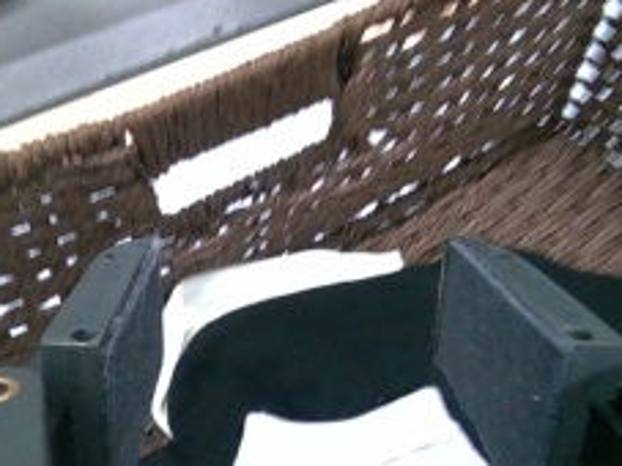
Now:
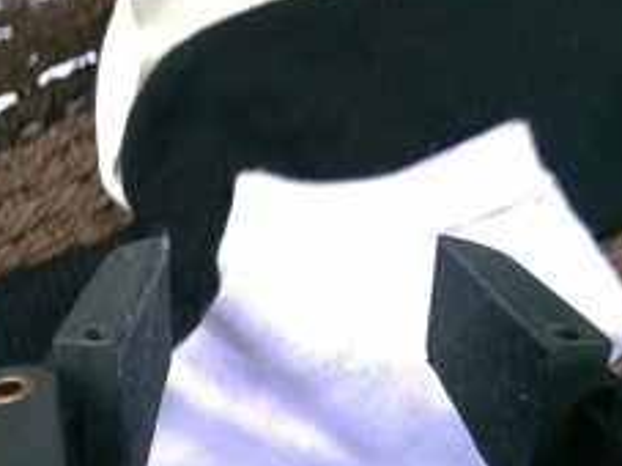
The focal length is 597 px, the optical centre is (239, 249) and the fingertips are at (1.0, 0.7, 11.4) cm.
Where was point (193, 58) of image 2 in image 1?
[220, 332]
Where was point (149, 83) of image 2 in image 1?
[189, 346]
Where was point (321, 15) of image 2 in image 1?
[306, 308]
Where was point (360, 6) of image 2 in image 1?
[332, 304]
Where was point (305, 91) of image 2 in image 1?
[294, 359]
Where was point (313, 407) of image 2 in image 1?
out of view
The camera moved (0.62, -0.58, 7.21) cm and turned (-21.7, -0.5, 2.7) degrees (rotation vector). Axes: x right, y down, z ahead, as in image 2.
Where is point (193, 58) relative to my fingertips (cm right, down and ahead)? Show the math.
Same point in image 1: (220, 332)
Lens distortion: small
Corrected for the turn = (220, 332) rotated by (21.7, 0.5, -2.7) degrees = (224, 103)
Disparity in y = 103 - 58 = 45 px
Pixels from centre = 103 - 249 = -146 px
Depth = (focal length · move down - pixels from centre · move ahead) / disparity = (597 · (-0.58) - (-146) · 7.21) / 45 = (-346.26 - (-1052.66)) / 45 = 706.4 / 45 = 15.7 cm
Right of the camera = (x - centre x) · depth / focal length = (193 - 239) · 15.7 / 597 = -1.2 cm
Down from the camera = (y - centre y) · depth / focal length = (58 - 249) · 15.7 / 597 = -5.0 cm
From the fingertips = (right, down, depth) - fingertips = (-1.2, -5.0, 15.7) - (1.0, 0.7, 11.4) = (-2.2, -5.7, 4.3) cm
Would closing now pinch that exact spot? no
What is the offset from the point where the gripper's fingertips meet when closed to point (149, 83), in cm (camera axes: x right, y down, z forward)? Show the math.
Same point in image 1: (189, 346)
Lens distortion: small
Corrected for the turn = (189, 346) rotated by (21.7, 0.5, -2.7) degrees = (193, 119)
Disparity in x = 193 - 149 = 44 px
Pixels from centre = 193 - 239 = -46 px
Depth = (focal length · move right - pixels from centre · move ahead) / disparity = (597 · 0.62 - (-46) · 7.21) / 44 = (370.14 - (-331.66)) / 44 = 701.8 / 44 = 15.9 cm
Right of the camera = (x - centre x) · depth / focal length = (149 - 239) · 15.9 / 597 = -2.4 cm
Down from the camera = (y - centre y) · depth / focal length = (83 - 249) · 15.9 / 597 = -4.4 cm
From the fingertips = (right, down, depth) - fingertips = (-2.4, -4.4, 15.9) - (1.0, 0.7, 11.4) = (-3.4, -5.1, 4.5) cm
Would closing now pinch that exact spot? no
